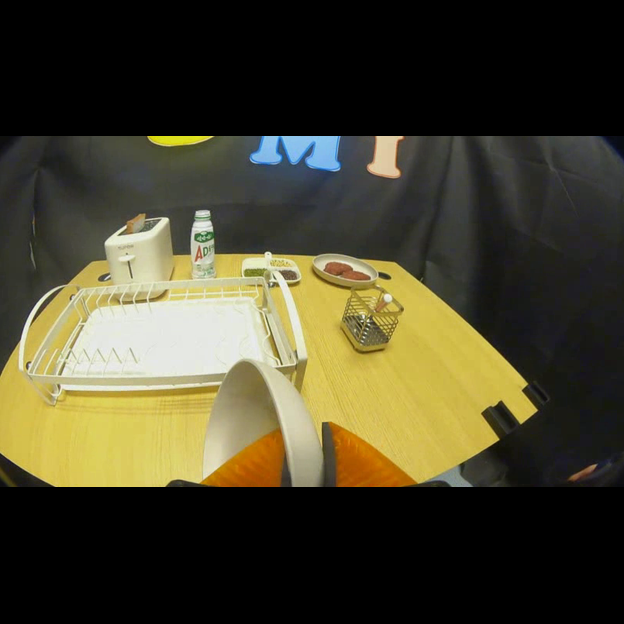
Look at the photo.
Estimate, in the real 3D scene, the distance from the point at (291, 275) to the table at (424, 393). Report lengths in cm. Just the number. 46.0
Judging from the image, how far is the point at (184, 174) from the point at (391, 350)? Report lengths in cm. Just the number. 86.7
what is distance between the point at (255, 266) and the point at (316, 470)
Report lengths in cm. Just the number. 64.3
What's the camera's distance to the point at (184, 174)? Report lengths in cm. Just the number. 65.8
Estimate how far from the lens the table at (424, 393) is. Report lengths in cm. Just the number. 32.1
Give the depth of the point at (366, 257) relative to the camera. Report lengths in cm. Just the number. 109.0
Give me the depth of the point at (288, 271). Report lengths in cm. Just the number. 66.6
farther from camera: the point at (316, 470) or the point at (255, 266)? point at (255, 266)
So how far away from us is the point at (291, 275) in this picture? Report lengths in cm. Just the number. 64.9
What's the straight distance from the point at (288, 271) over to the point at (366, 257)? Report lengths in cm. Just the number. 54.4
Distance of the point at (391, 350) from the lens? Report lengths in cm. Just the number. 41.5
